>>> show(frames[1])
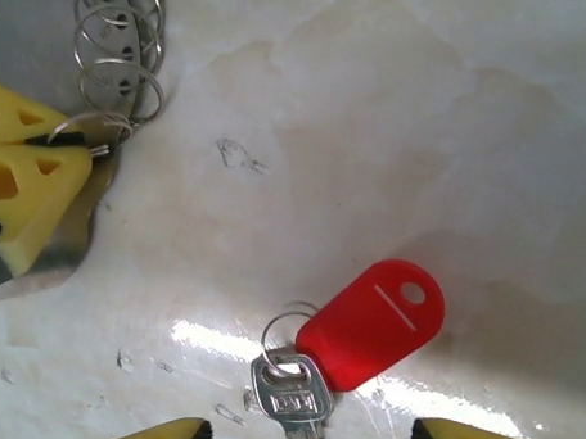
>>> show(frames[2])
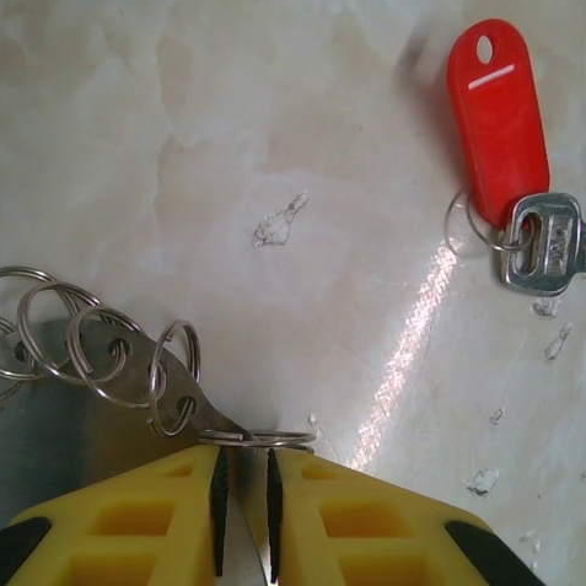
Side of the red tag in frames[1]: right.
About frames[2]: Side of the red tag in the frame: right.
